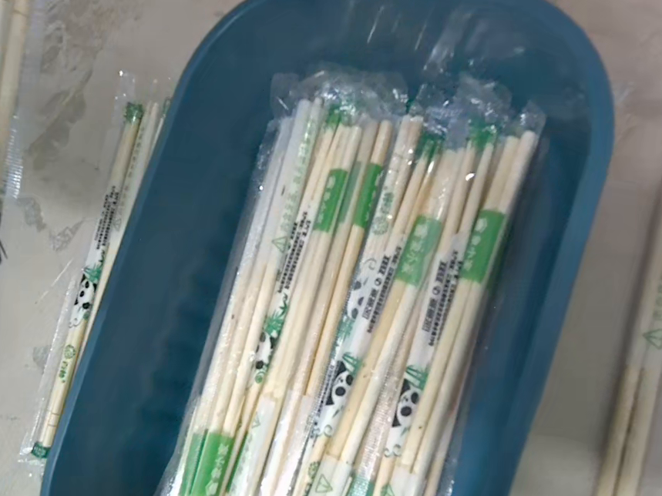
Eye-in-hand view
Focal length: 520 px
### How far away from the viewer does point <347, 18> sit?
8.2 inches

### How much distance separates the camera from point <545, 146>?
8.2 inches

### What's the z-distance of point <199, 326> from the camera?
9.8 inches

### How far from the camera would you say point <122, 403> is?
8.7 inches

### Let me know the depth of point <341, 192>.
9.2 inches

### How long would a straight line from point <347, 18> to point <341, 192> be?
2.5 inches

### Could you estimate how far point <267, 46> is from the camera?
9.0 inches

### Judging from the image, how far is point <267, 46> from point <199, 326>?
4.8 inches

